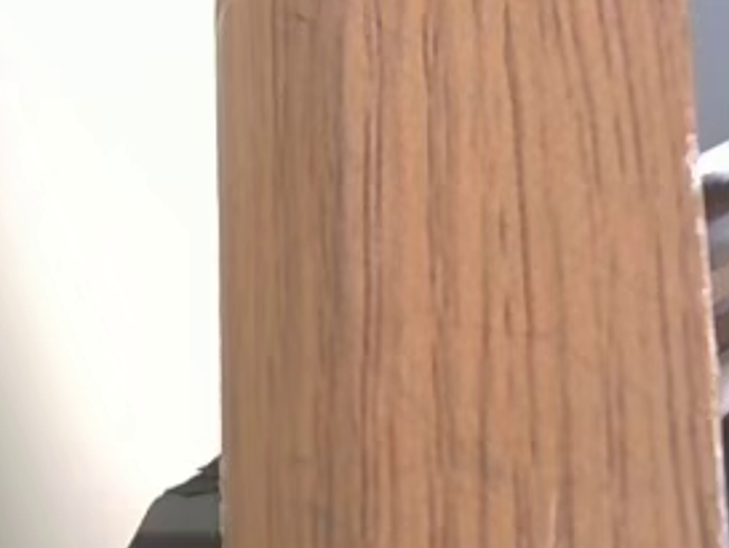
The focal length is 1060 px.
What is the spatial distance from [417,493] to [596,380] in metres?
0.012

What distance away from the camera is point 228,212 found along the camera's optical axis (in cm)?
6.5

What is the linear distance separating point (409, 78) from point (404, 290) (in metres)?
0.012

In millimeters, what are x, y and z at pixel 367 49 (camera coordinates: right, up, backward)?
(0, 12, -61)

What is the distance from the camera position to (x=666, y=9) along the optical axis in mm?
65

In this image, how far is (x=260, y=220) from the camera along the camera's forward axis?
0.202 ft

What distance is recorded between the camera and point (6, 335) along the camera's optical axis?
0.719 ft

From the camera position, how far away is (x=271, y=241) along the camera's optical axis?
0.198 ft

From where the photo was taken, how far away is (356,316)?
0.058m

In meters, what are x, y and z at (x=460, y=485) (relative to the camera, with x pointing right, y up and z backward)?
(0.005, -0.011, -0.055)

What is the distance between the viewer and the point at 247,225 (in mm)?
62

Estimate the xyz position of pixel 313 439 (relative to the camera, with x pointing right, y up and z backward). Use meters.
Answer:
(-0.003, -0.009, -0.056)

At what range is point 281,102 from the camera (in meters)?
0.062

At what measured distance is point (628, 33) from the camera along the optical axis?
64 mm
